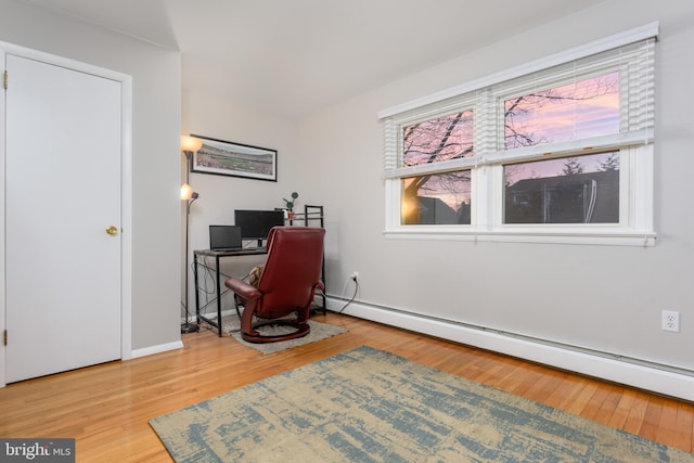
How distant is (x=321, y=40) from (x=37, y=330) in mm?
2820

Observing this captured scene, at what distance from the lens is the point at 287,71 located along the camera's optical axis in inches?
122

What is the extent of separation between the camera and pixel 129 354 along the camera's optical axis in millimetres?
2510

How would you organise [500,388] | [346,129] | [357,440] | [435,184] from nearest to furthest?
1. [357,440]
2. [500,388]
3. [435,184]
4. [346,129]

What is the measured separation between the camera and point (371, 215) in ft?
11.9

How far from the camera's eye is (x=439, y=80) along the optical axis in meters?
3.02

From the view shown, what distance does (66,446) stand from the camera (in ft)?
4.92

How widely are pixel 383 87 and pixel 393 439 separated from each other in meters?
3.12

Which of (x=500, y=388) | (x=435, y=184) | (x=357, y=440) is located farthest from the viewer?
(x=435, y=184)

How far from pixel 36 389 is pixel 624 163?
3.90 metres

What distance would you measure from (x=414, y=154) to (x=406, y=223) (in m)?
0.70

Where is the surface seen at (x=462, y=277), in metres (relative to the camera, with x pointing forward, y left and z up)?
(2.87, -0.99, -0.39)

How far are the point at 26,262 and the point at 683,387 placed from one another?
399 centimetres

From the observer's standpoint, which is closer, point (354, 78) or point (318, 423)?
point (318, 423)

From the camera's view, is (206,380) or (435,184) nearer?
(206,380)

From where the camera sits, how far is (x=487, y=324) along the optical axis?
2.72 meters

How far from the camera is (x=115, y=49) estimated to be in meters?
2.46

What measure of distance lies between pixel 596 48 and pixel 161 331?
370 cm

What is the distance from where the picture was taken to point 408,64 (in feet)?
9.87

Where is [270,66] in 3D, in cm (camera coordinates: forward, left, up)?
(303, 69, 149)

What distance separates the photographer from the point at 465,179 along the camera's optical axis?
2955 mm

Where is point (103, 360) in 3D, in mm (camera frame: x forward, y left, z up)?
(2430, 1761, -934)

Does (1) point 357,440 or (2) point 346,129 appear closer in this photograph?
(1) point 357,440
